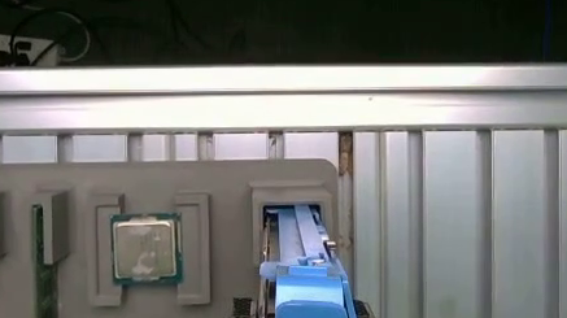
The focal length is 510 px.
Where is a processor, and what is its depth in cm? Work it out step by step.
Pixel: (145, 249)
Edge pixels: (144, 215), (147, 283)
Size in the image = √((147 − 144)² + (283 − 215)²) = 68 px
Physical size ≈ 3.6 cm
Depth = focal length × physical size ÷ size in the image = 510 × 3.6 ÷ 68 = 27.0 cm
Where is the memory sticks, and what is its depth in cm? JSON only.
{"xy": [46, 297], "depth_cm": 26.8}
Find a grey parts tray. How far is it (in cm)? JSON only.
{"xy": [229, 181], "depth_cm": 28.6}
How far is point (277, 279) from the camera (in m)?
0.142
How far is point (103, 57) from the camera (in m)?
1.130
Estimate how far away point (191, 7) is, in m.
1.132
